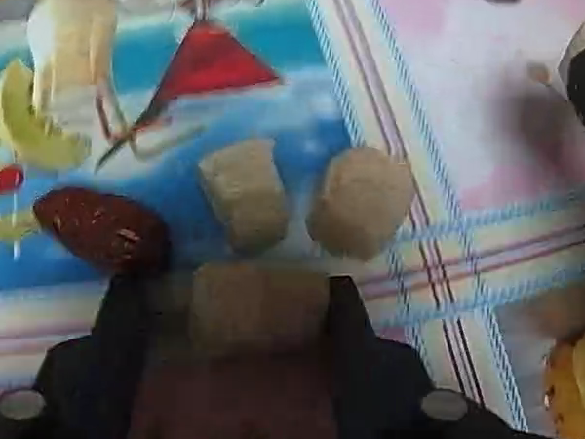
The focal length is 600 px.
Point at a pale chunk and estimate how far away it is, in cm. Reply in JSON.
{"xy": [367, 186], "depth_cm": 12.8}
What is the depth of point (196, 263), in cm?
13.3
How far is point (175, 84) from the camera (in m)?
0.159
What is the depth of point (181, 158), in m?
0.148
